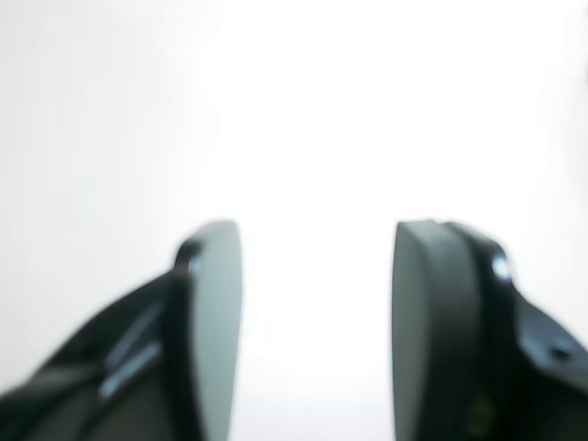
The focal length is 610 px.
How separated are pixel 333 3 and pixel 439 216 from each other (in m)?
0.17

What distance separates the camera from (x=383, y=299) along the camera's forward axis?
0.27m

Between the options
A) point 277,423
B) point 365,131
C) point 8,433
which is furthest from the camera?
point 365,131

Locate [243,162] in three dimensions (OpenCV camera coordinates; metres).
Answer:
(-0.024, -0.027, 0.308)

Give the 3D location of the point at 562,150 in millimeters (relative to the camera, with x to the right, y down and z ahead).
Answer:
(148, -38, 334)

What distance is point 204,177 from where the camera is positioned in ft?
0.99

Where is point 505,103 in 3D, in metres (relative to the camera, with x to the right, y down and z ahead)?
(0.121, -0.066, 0.351)

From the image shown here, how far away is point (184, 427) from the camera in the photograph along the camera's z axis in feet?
0.31

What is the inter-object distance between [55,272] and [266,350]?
0.10m

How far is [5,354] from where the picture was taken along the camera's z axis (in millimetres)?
239

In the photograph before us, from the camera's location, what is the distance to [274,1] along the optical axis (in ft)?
1.26

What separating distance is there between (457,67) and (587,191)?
106mm

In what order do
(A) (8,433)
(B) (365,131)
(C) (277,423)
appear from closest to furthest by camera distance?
(A) (8,433)
(C) (277,423)
(B) (365,131)

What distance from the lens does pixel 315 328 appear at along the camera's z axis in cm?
25.8

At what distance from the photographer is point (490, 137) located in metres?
0.33

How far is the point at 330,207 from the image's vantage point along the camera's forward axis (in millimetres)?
297

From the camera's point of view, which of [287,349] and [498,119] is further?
[498,119]

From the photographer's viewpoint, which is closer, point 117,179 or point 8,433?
point 8,433

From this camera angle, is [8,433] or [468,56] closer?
[8,433]

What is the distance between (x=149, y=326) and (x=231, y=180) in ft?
0.70

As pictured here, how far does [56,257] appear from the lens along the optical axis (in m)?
0.27

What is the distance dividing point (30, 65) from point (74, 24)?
0.129 ft

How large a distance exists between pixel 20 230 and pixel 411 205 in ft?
0.59
